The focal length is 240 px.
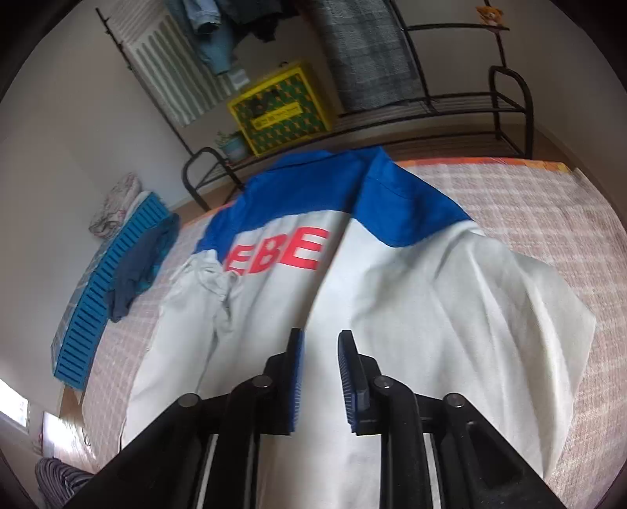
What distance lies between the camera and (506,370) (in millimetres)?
111

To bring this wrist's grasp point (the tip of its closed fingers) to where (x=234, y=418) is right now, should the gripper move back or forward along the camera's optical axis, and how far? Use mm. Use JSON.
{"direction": "back", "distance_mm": 71}

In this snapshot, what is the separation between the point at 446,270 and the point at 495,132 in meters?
1.088

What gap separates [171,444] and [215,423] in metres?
0.021

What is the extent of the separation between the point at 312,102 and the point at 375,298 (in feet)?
2.488

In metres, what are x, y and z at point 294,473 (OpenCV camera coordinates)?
(-0.015, 0.142, 0.120)

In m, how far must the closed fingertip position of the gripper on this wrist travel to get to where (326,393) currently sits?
0.058

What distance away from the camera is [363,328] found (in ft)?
0.584

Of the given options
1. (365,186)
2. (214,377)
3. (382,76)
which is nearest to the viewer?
(214,377)

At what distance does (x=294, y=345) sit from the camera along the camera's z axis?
0.104 meters

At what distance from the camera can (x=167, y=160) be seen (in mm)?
1455

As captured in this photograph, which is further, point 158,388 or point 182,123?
point 182,123

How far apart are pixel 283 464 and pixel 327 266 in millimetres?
187

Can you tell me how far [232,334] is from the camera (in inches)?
8.77

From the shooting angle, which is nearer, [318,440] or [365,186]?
[318,440]

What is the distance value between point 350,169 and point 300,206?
0.320ft

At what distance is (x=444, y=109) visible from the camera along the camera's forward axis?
25.42 inches

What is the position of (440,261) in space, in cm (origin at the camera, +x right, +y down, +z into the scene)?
(9.4, -0.6, 16.5)

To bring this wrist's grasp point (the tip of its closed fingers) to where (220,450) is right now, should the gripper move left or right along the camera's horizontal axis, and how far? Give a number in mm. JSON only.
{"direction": "left", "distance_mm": 26}

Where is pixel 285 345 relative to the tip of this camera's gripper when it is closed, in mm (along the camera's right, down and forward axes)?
(-28, 31, 76)

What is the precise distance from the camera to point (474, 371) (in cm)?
11.5

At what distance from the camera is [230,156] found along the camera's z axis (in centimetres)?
95.4

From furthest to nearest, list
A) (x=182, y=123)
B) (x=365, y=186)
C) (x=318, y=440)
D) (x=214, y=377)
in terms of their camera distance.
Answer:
(x=182, y=123), (x=365, y=186), (x=214, y=377), (x=318, y=440)

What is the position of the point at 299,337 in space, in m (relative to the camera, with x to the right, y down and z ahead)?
(-0.008, 0.032, 0.112)

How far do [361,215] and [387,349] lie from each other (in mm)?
144

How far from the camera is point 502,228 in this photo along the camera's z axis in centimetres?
20.1

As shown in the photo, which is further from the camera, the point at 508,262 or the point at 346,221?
the point at 346,221
